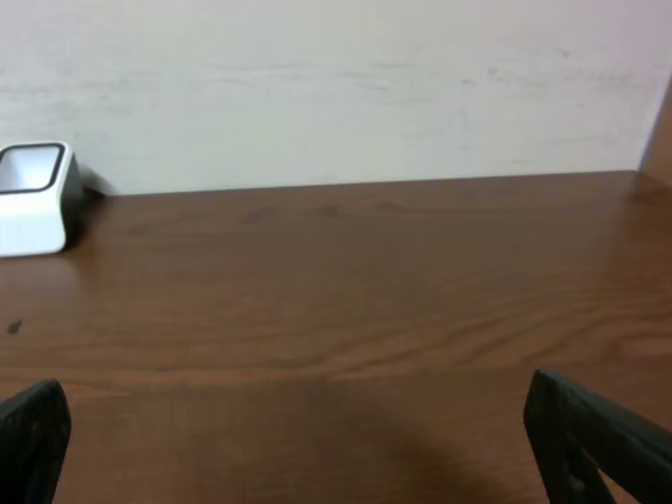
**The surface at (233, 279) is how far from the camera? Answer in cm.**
Depth: 42.5 centimeters.

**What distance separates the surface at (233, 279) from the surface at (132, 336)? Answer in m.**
I get 0.108 meters.

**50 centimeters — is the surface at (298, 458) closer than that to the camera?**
yes

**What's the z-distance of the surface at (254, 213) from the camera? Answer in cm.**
That's 54.5 centimeters.

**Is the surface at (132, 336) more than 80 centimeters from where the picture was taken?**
no

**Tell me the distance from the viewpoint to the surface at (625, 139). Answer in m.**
Approximately 0.668 meters.

